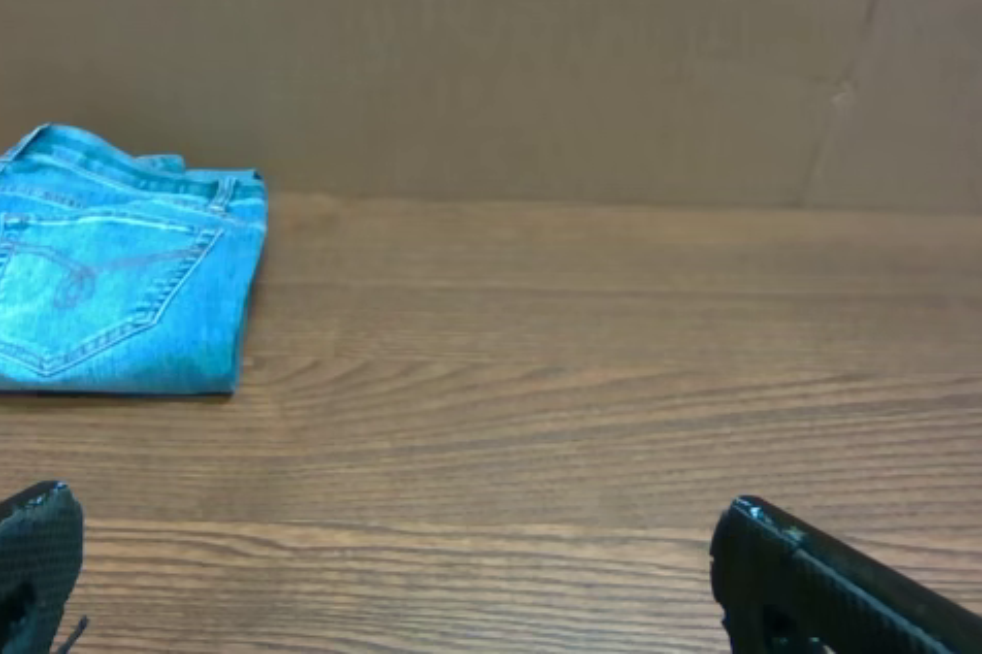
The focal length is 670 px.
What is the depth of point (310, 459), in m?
0.335
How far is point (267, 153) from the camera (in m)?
0.603
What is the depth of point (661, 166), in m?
0.609
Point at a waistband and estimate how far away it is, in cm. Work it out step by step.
Position in the image: (67, 145)
Opposite edges: (23, 139), (264, 196)
Apparent size = sqrt((264 - 23)^2 + (196 - 139)^2) = 248 px
Physical size ≈ 19.5 cm
Depth = focal length * physical size / apparent size = 670 * 19.5 / 248 = 52.7 cm
